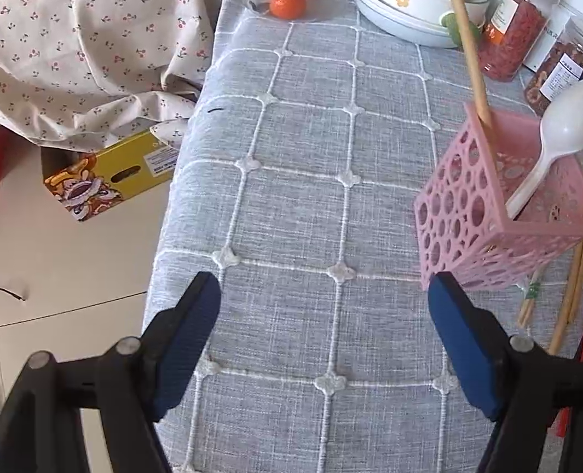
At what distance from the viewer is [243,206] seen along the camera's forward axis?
0.739ft

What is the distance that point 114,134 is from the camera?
46.8 centimetres

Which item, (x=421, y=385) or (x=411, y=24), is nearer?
(x=421, y=385)

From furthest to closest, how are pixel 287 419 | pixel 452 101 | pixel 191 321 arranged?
1. pixel 452 101
2. pixel 287 419
3. pixel 191 321

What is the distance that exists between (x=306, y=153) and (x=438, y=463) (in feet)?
0.771

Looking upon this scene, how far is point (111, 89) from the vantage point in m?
0.408

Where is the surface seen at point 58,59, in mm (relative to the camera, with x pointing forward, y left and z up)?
(328, 325, 221)

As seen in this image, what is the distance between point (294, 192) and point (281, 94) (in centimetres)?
9.8

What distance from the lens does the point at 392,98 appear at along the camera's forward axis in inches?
10.90

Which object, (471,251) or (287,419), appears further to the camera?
(287,419)

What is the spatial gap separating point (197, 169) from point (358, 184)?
0.387ft

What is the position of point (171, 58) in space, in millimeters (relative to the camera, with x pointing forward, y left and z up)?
(420, 183, 252)

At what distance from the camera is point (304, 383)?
0.181 m

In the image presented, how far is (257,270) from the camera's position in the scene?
210mm

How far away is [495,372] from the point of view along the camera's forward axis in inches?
2.53

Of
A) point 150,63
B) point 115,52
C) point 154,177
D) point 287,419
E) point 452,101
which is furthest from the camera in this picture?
point 154,177

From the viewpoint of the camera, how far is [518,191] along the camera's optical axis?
0.162 metres

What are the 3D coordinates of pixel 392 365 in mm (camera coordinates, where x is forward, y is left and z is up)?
(187, -58, -79)

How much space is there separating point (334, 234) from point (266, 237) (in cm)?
4.4

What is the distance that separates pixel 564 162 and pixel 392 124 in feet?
0.491

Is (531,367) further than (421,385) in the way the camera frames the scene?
No

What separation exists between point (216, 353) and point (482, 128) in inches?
7.36

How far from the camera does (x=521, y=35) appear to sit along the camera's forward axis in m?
0.243
